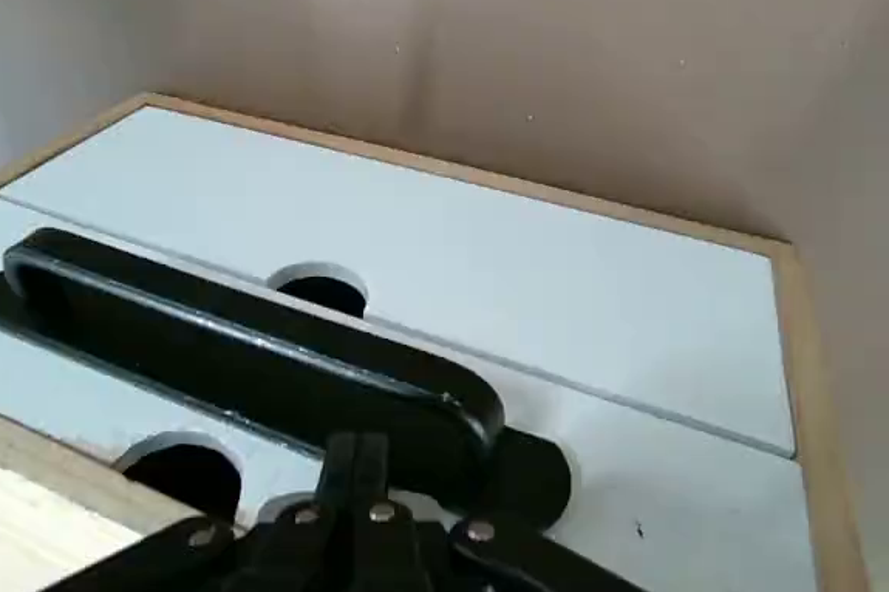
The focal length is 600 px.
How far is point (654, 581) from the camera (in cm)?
14.4
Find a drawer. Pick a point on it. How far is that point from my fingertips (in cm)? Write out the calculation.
Where the fingertips would meet: pixel (363, 458), depth ≈ 15.6 cm
Drawer: pixel (657, 322), depth ≈ 21.4 cm
Forward = object depth - fingertip depth = 21.4 - 15.6 = 5.8 cm
Right of the fingertips ≈ 10.2 cm
Down from the fingertips ≈ -2.8 cm
Straight-line distance = sqrt(forward^2 + right^2 + down^2) = sqrt(5.8^2 + 10.2^2 + (-2.8)^2) = 12.1 cm
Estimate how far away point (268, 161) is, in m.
0.29
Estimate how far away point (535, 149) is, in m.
0.28
